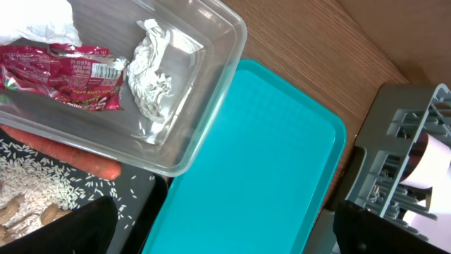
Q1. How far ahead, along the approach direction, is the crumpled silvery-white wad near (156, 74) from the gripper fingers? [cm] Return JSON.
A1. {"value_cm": 21.8}

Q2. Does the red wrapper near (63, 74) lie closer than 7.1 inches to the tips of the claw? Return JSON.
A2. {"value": false}

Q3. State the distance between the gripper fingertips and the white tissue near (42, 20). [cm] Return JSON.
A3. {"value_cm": 27.7}

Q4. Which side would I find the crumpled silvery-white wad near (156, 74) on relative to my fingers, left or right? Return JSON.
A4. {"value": "left"}

